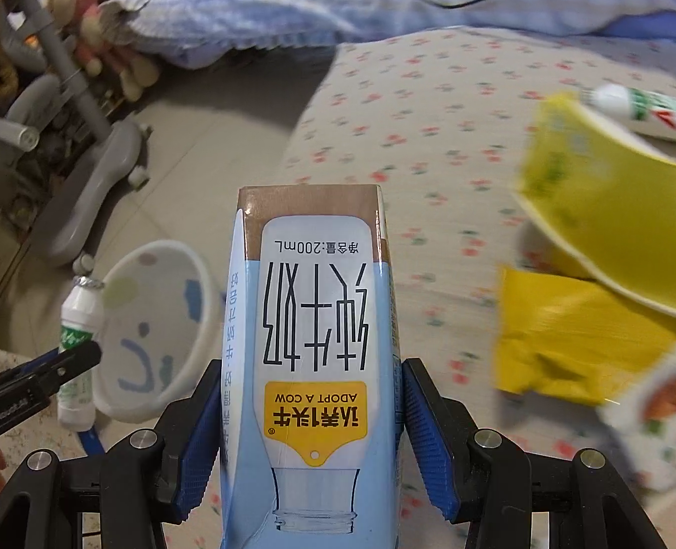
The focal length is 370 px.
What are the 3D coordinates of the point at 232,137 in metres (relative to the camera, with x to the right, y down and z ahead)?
(-0.289, -0.379, 0.953)

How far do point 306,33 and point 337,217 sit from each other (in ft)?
2.077

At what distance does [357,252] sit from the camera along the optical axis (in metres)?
0.091

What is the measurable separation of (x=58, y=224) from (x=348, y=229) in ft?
3.975

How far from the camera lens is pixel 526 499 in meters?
0.048

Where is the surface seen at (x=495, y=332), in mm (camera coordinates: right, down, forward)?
(87, 32, 193)

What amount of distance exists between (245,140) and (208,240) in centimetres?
30.7

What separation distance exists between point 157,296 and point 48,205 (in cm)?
107.5

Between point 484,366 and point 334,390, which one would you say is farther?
point 484,366

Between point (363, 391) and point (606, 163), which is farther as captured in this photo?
point (606, 163)

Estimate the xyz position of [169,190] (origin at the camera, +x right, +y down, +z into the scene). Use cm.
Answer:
(-46.6, -23.3, 94.6)

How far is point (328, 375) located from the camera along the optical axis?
0.081 m

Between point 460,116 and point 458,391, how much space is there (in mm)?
212

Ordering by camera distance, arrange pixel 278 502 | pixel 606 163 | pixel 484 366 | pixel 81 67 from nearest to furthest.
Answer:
1. pixel 278 502
2. pixel 606 163
3. pixel 484 366
4. pixel 81 67

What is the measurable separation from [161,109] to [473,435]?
5.061 ft

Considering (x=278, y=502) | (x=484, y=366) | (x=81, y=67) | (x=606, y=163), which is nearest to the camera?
(x=278, y=502)

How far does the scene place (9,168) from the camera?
71.3cm

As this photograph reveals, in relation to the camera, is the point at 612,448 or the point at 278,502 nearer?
the point at 278,502

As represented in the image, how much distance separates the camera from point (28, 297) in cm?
104.0

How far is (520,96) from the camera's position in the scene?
261 millimetres

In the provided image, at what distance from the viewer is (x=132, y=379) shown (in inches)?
14.74

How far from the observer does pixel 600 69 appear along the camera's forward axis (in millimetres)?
242

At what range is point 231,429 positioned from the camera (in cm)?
7.6
